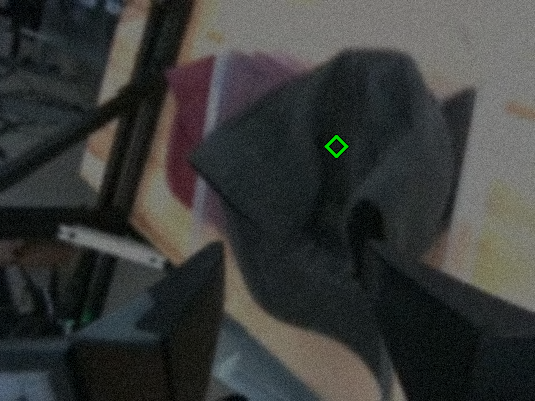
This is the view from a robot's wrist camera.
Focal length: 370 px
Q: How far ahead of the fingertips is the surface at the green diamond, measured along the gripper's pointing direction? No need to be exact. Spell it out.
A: fifteen centimetres
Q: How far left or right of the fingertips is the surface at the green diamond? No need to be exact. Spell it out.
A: right by four centimetres
